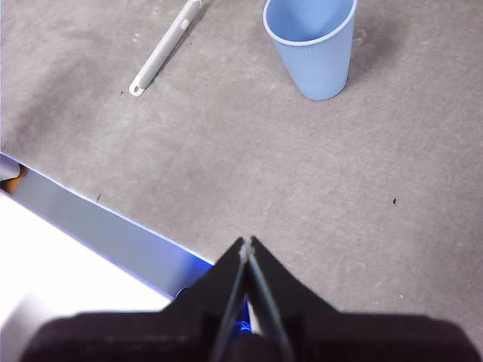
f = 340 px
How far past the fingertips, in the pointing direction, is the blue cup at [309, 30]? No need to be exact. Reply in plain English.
28 cm more.
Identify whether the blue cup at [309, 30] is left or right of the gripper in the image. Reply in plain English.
I'm going with right.
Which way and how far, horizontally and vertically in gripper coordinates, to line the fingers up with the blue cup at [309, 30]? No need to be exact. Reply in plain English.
You'd move 7 cm to the right and 9 cm up.
